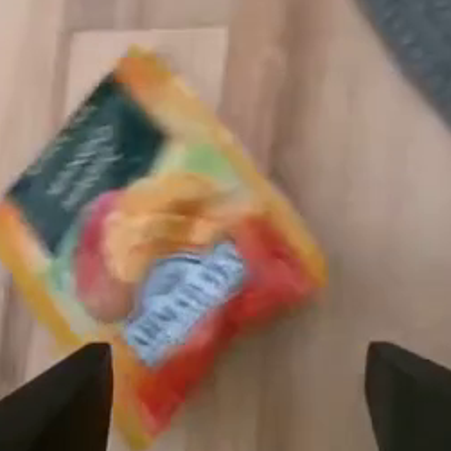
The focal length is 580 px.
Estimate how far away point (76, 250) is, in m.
0.14
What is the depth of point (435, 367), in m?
0.09
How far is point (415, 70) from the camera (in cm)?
12.3
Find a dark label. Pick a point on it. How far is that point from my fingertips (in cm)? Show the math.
Where the fingertips would meet: at (243, 373), depth ≈ 11.0 cm
Dark label: at (99, 157), depth ≈ 13.7 cm
Ahead = object depth - fingertip depth = 13.7 - 11.0 = 2.7 cm
Right of the fingertips ≈ -3.1 cm
Down from the fingertips ≈ -4.6 cm
Total distance = √(ahead² + right² + down²) = √(2.7² + (-3.1)² + (-4.6)²) = 6.2 cm
